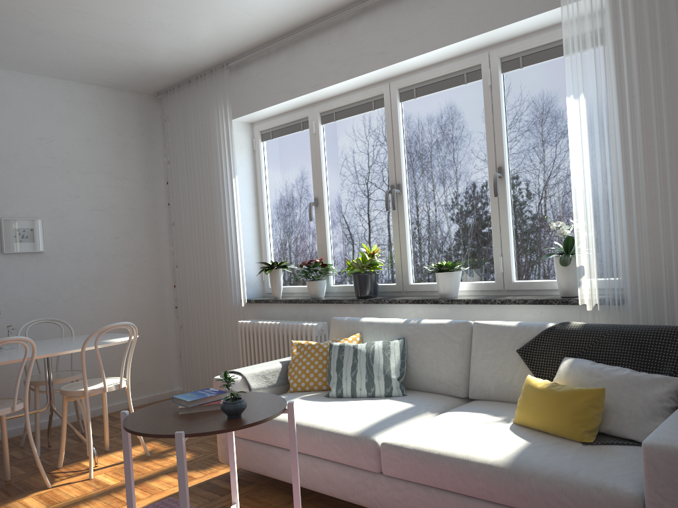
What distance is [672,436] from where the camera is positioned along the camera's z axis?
1.83 meters

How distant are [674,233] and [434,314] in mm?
1431

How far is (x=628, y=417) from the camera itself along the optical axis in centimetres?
224

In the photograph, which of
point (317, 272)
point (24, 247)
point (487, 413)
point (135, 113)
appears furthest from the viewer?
point (135, 113)

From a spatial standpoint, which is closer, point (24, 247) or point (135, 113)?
point (24, 247)

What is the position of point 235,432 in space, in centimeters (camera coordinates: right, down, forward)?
(-57, 92, 322)

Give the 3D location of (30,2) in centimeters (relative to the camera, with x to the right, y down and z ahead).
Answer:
(-187, -159, 357)

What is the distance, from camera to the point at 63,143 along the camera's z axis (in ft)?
16.4

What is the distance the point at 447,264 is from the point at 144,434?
217 cm

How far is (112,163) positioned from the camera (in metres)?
5.30

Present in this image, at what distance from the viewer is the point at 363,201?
4335mm

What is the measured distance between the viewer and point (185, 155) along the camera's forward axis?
207 inches

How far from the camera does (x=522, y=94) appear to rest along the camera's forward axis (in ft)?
11.4

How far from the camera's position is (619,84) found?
2783 millimetres

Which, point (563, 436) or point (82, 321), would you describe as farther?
point (82, 321)

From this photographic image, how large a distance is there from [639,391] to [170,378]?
441cm

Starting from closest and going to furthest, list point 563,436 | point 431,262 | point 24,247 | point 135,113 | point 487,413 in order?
point 563,436 < point 487,413 < point 431,262 < point 24,247 < point 135,113

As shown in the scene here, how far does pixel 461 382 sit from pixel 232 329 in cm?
240

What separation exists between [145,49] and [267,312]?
7.32ft

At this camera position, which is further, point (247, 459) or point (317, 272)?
point (317, 272)

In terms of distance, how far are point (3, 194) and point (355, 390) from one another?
11.0 feet

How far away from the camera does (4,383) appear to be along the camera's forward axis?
4.58 m

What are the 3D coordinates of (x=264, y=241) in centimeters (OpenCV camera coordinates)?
(-64, -19, 506)
